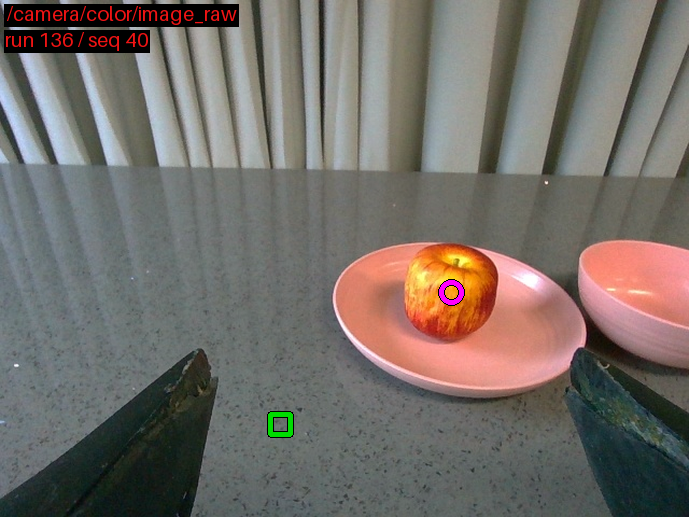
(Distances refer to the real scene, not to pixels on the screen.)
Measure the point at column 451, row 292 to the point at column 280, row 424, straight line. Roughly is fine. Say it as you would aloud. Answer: fourteen centimetres
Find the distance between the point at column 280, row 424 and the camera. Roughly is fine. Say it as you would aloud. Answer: twenty-seven centimetres
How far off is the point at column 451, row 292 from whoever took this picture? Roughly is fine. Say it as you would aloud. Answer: thirty centimetres
